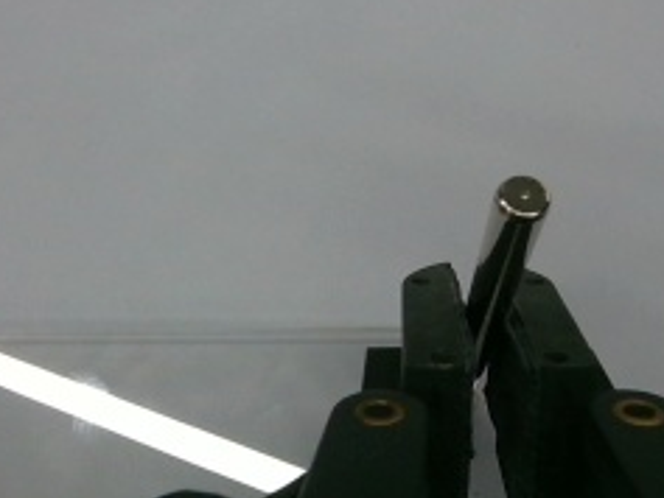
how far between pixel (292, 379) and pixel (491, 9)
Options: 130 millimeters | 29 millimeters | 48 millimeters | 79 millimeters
130 millimeters

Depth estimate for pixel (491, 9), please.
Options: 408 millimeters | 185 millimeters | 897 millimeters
185 millimeters

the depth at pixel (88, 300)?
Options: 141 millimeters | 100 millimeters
141 millimeters

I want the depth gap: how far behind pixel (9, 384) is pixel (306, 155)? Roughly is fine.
27 millimeters

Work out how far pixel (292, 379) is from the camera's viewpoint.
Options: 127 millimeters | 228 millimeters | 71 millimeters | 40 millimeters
127 millimeters

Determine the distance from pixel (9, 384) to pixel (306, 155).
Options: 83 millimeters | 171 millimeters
83 millimeters

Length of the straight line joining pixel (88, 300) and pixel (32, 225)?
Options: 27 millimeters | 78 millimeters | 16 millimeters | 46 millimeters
27 millimeters

